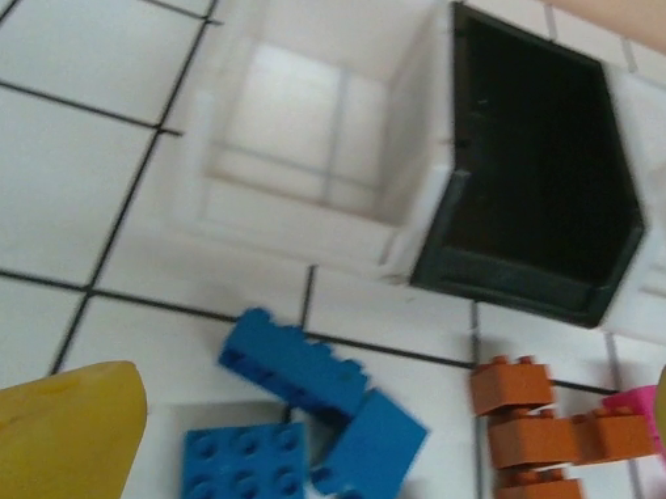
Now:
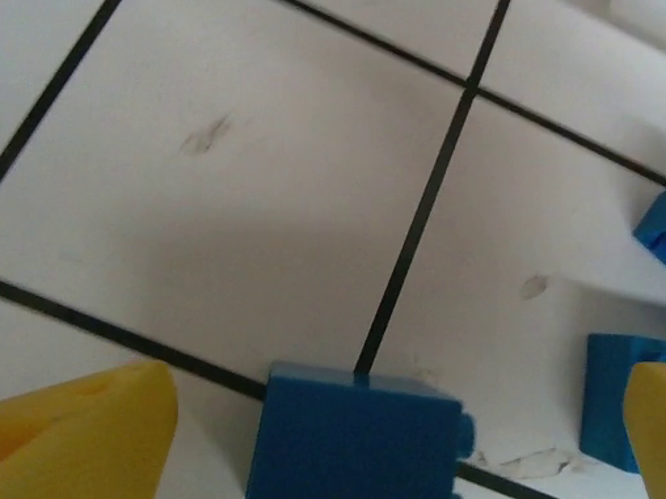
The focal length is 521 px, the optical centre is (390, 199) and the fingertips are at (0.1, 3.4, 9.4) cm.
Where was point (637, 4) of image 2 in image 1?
[177, 222]
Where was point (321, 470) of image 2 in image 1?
out of view
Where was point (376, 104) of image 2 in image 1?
[10, 319]
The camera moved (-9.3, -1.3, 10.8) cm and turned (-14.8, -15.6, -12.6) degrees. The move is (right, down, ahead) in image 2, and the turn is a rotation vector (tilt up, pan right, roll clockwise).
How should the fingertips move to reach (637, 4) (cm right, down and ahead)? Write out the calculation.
In image 1: (177, 222)
Lens distortion: small
Without the rotation = (177, 222) rotated by (14.8, 15.6, 12.6) degrees = (340, 58)
Parallax in x = 340 - 637 = -297 px
Pixels from centre = 340 - 390 = -50 px
Depth = (focal length * move right - pixels from centre * move ahead) / parallax = (521 * (-9.3) - (-50) * 10.8) / (-297) = (-4845.3 - (-540)) / (-297) = -4305.3 / (-297) = 14.5 cm
Right of the camera = (x - centre x) * depth / focal length = (637 - 390) * 14.5 / 521 = 6.9 cm
Down from the camera = (y - centre y) * depth / focal length = (4 - 199) * 14.5 / 521 = -5.4 cm
Offset = (right, down, depth) - fingertips = (6.9, -5.4, 14.5) - (0.1, 3.4, 9.4) = (6.8, -8.8, 5.1) cm
Between the fingers? no
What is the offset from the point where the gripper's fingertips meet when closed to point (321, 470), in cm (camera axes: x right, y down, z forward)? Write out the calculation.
In image 1: out of view, so can't triangulate
Depth: about 9.8 cm
Right of the camera = (x - centre x) * depth / focal length = (321 - 390) * 9.8 / 521 = -1.3 cm
Down from the camera = (y - centre y) * depth / focal length = (470 - 199) * 9.8 / 521 = 5.1 cm
Offset = (right, down, depth) - fingertips = (-1.3, 5.1, 9.8) - (0.1, 3.4, 9.4) = (-1.4, 1.7, 0.4) cm
Between the fingers? maybe
